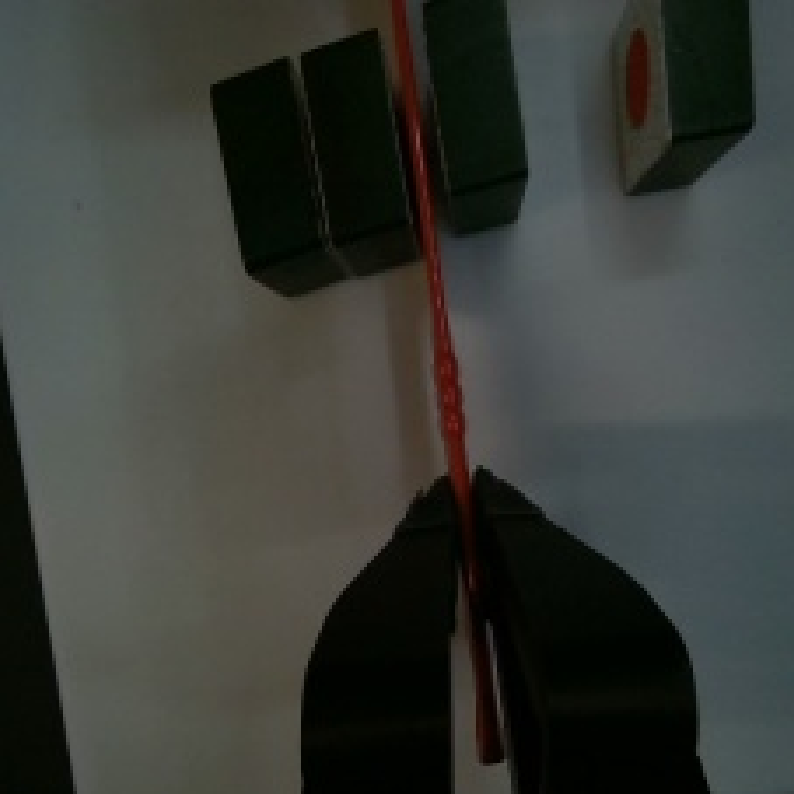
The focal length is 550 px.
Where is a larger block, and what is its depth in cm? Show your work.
Location: (260, 127)
Endpoints: (233, 191), (311, 172)
Apparent size = sqrt((311 - 233)^2 + (191 - 172)^2) = 80 px
Real size: about 1.9 cm
Depth = focal length * real size / apparent size = 550 * 1.9 / 80 = 13.1 cm
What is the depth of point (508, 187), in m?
0.131
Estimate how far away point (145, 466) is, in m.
0.173
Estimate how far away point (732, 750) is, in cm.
16.9
